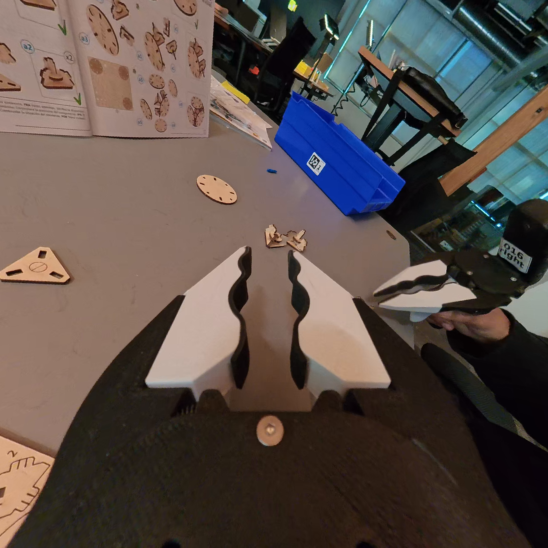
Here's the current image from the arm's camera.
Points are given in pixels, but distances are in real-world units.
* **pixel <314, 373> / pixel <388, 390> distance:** 2.0 cm
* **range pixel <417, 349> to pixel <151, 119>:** 57.2 cm
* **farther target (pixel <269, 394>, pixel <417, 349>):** Pixel <417, 349>
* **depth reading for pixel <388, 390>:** 6.2 cm
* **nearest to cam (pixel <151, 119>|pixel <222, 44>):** Pixel <151, 119>
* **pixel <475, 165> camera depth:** 217.0 cm
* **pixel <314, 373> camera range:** 7.0 cm
